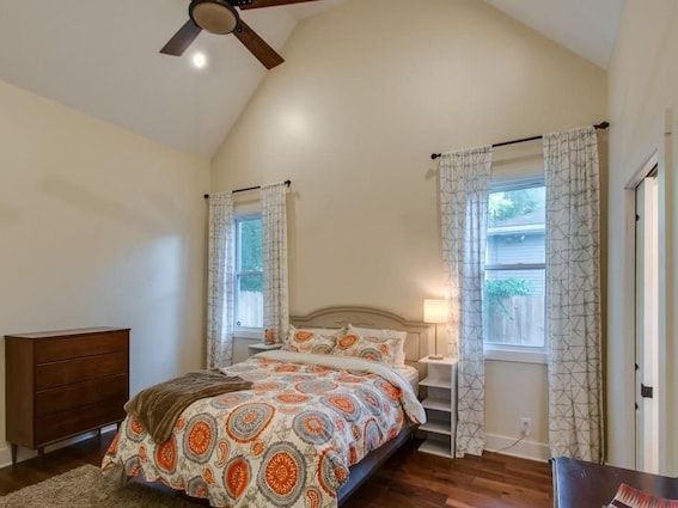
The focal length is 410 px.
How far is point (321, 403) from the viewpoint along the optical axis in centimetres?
248

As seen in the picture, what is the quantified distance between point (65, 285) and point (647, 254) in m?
4.55

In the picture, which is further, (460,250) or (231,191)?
(231,191)

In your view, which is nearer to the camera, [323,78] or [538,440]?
[538,440]

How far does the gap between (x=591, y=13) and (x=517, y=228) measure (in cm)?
162

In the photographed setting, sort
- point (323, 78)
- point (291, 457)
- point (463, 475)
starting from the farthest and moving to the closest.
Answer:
point (323, 78) > point (463, 475) > point (291, 457)

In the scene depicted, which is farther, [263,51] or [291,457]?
[263,51]

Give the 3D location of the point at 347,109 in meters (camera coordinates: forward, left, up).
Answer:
(4.36, -0.09, 1.55)

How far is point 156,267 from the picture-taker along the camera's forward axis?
474 centimetres

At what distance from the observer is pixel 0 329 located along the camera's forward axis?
343 cm

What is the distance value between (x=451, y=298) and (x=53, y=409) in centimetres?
341

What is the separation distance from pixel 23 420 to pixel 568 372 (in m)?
4.27

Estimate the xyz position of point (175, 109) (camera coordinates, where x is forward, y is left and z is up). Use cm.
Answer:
(462, 183, 162)

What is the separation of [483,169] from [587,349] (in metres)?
1.65

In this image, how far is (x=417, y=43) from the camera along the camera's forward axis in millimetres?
3931

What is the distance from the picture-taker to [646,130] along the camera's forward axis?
1800 millimetres

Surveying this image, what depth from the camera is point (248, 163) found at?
16.8 feet

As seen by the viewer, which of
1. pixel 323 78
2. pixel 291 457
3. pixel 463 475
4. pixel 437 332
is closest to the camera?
pixel 291 457

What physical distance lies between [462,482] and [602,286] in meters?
1.79

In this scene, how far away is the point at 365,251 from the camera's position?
4.20m

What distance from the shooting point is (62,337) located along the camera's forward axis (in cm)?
345

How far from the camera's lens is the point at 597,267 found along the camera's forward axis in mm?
3004

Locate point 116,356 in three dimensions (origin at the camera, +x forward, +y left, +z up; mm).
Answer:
(3852, 2060, -955)
